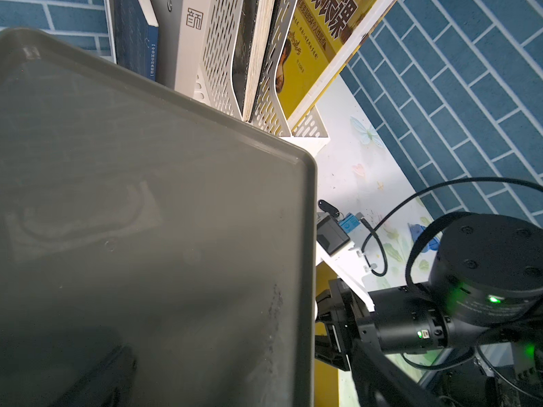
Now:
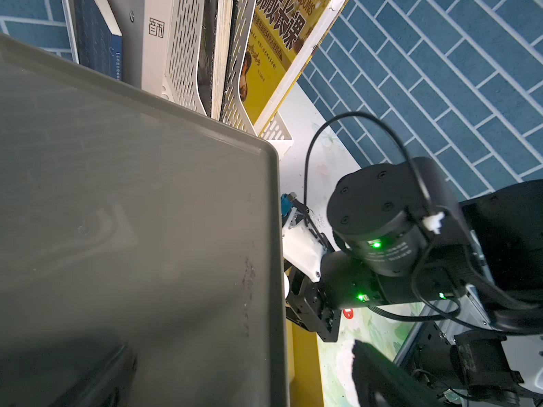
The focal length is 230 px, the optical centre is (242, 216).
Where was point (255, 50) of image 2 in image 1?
[296, 38]
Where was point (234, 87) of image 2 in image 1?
[270, 78]
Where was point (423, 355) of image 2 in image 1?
[453, 382]
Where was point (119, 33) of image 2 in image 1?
[155, 24]
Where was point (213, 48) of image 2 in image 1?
[251, 37]
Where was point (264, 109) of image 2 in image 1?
[300, 103]
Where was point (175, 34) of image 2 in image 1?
[212, 19]
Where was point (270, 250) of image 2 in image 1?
[303, 278]
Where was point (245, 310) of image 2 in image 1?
[273, 346]
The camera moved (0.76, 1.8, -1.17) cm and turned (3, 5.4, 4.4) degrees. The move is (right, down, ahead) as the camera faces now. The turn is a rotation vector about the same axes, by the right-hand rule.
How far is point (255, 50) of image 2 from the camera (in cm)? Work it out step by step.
Match in image 1: (296, 38)
Lens distortion: small, but non-square pixels can throw off triangulation
Depth ≈ 41.6 cm
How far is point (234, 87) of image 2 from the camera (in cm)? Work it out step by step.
Match in image 1: (270, 78)
Lens distortion: small, but non-square pixels can throw off triangulation
Depth ≈ 41.7 cm
